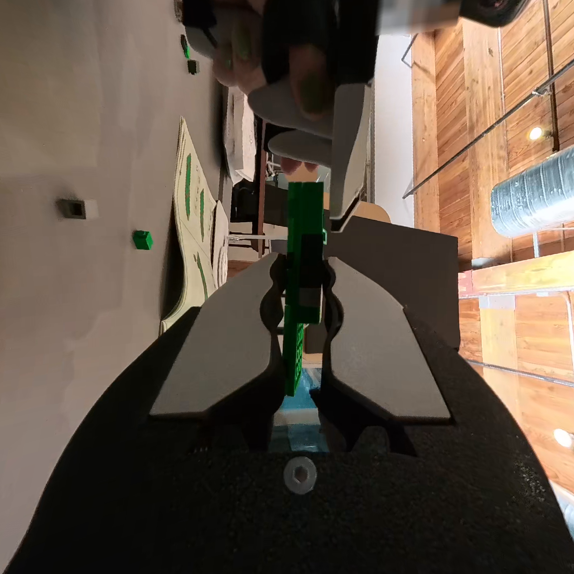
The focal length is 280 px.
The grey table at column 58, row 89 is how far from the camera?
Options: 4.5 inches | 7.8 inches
4.5 inches
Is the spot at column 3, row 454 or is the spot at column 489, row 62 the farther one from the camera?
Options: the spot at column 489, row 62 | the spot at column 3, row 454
the spot at column 489, row 62
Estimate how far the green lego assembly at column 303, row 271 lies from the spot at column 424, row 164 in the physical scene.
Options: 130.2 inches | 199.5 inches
199.5 inches
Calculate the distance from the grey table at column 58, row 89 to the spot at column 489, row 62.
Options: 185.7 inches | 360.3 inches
185.7 inches
